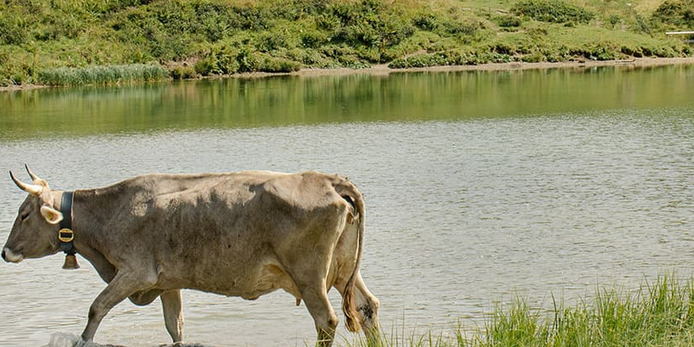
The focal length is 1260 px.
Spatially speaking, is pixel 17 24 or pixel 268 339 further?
pixel 17 24

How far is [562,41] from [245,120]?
33.1 meters

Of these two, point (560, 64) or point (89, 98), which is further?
point (560, 64)

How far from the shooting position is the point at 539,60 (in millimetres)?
66877

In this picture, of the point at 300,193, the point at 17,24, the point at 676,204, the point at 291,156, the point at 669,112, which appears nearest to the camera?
the point at 300,193

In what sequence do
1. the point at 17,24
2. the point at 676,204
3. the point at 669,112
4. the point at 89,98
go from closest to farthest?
the point at 676,204
the point at 669,112
the point at 89,98
the point at 17,24

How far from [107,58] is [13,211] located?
39.5 m

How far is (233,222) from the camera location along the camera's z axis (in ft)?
40.7

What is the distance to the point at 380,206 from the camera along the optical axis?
22.1 metres

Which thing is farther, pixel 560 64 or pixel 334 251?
pixel 560 64

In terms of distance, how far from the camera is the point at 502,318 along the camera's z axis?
10.3 meters

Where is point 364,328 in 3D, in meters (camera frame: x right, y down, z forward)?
(0.17, 1.53, 12.51)

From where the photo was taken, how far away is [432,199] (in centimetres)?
2268

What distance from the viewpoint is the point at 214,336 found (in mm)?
13938

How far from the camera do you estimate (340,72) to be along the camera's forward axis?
63.7m

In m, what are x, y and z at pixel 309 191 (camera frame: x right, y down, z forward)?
(-0.36, 0.17, 12.13)

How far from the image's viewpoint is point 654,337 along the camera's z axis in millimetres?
10139

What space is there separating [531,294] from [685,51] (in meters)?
60.7

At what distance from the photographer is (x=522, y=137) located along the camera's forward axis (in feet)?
108

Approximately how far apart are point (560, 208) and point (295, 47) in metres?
46.5

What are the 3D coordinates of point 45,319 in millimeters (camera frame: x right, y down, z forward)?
(-3512, 1711, 15157)

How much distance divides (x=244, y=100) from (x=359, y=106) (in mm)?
5643

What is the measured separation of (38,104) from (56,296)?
1280 inches
